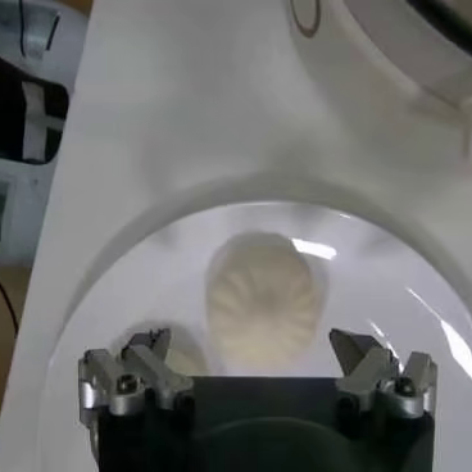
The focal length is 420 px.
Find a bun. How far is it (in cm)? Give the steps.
Pixel: (263, 298)
Endpoints: (264, 232), (264, 368)
Span in the image = 368 - 232 = 136 px
Real span ≈ 9.9 cm
Depth = focal length · real span / span in the image = 420 · 9.9 / 136 = 30.6 cm
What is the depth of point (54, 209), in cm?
32.2
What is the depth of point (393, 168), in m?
0.324
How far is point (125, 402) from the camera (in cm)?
14.1
